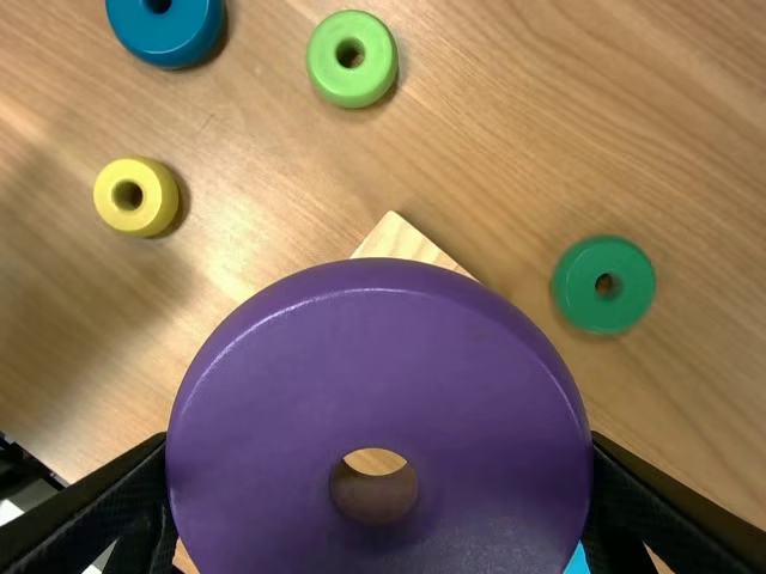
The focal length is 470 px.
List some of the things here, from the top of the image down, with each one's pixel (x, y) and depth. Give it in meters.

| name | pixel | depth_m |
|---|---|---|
| blue ring | [187, 32] | 0.264 |
| light green ring | [362, 86] | 0.263 |
| yellow ring | [137, 196] | 0.291 |
| wooden base | [393, 237] | 0.270 |
| dark green ring | [606, 284] | 0.277 |

